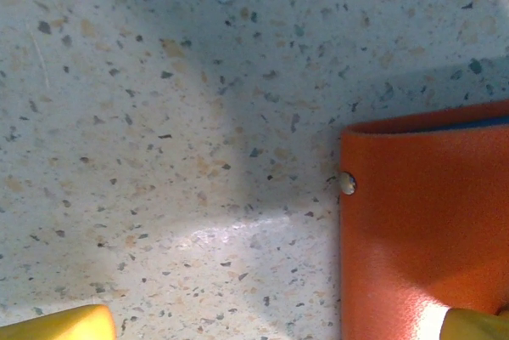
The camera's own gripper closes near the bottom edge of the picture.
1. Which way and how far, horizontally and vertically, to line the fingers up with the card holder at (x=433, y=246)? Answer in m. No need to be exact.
0.05 m to the right / 0.02 m up
